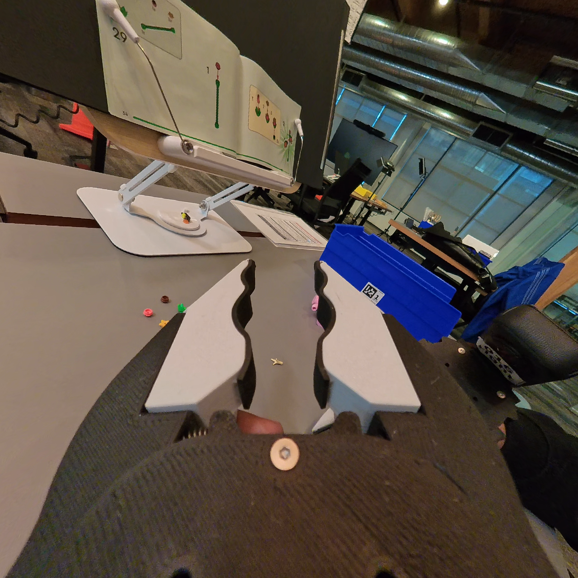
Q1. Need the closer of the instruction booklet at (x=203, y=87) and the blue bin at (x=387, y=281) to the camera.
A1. instruction booklet

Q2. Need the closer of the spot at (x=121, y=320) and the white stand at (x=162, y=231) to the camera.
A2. spot at (x=121, y=320)

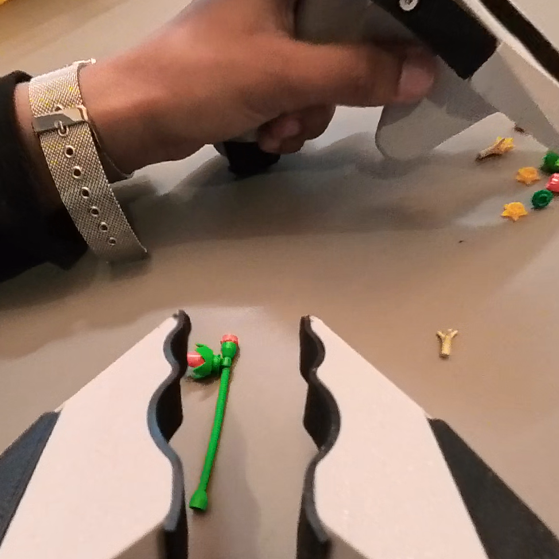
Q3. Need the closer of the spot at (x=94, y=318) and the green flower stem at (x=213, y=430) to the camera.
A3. green flower stem at (x=213, y=430)

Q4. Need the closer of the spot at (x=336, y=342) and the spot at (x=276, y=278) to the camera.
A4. spot at (x=336, y=342)

